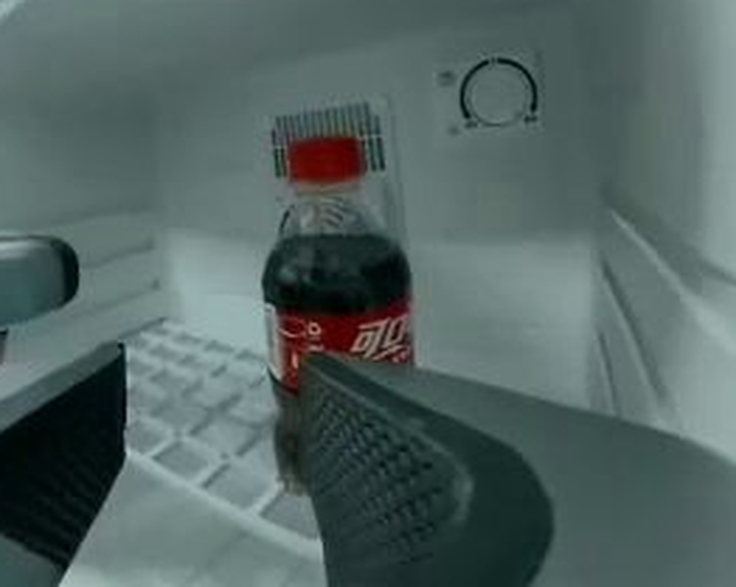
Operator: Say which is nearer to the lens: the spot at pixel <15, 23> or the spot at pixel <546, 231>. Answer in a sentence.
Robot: I'd say the spot at pixel <15, 23>.
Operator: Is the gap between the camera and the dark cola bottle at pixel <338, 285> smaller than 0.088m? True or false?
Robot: False
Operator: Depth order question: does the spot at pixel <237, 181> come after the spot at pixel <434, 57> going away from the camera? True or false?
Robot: True
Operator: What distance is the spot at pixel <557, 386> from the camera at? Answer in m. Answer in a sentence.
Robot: Its depth is about 0.306m.
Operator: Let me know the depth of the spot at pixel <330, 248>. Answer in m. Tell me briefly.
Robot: Close to 0.162m.
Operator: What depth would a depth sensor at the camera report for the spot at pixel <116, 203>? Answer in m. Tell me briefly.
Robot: Approximately 0.319m.
